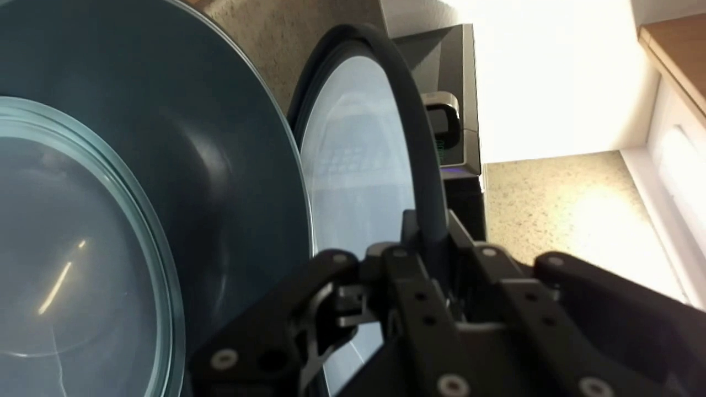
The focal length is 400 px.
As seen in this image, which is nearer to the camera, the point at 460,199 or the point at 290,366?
the point at 290,366

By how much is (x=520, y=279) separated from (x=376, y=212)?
0.134 meters

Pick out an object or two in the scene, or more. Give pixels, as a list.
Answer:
- round light-blue lidded container [72,264]
- lid [358,143]

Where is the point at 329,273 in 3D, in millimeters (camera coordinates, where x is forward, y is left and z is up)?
(114, 7, -21)

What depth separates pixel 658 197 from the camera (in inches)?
32.84

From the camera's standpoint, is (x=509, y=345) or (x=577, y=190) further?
(x=577, y=190)

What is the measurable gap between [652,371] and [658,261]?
2.610 feet

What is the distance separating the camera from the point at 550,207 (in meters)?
0.879

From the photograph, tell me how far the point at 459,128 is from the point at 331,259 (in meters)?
0.448

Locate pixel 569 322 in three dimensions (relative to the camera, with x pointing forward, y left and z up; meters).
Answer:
(0.089, -0.047, -0.027)

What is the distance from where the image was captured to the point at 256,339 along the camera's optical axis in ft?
0.295

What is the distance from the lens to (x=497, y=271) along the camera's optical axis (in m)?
0.117

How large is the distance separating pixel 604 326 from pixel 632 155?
99.9 centimetres

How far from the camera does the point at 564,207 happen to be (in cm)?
86.9

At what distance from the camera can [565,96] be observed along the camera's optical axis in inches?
34.74

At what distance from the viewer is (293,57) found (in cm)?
64.4

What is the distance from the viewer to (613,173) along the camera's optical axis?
898mm
